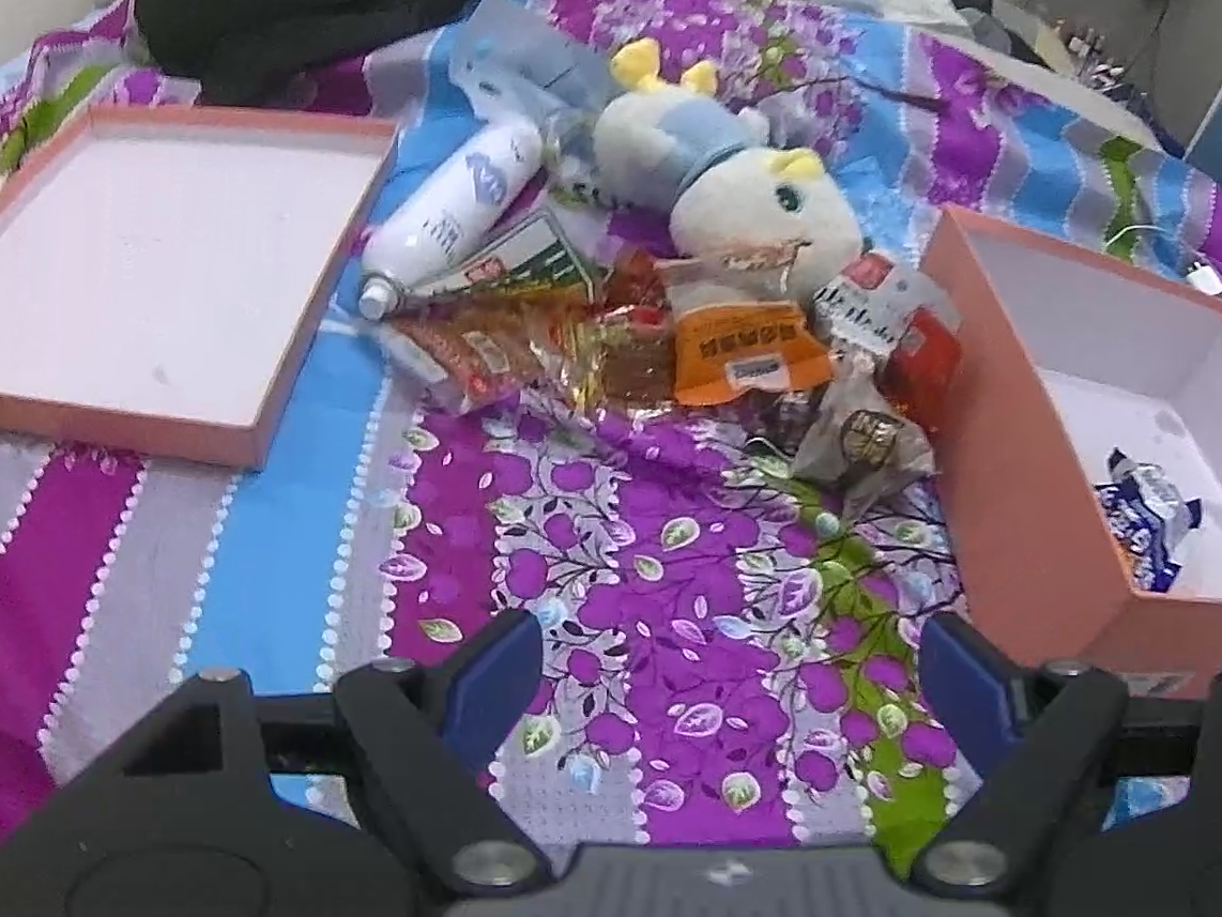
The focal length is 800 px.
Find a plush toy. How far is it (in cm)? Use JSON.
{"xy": [735, 196], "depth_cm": 51.8}
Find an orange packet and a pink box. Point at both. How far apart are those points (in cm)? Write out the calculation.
Orange packet: at (745, 340), depth: about 48.6 cm
Pink box: at (1034, 452), depth: about 39.1 cm
Offset across the image: about 16.1 cm
Depth offset = 48.6 - 39.1 = 9.5 cm
Distance = sqrt(offset across the image^2 + depth offset^2) = sqrt(16.1^2 + 9.5^2) = 18.7 cm
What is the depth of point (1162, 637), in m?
0.322
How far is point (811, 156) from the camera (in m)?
0.534
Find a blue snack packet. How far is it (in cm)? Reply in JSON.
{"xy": [1145, 517], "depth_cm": 46.8}
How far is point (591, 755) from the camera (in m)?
0.312
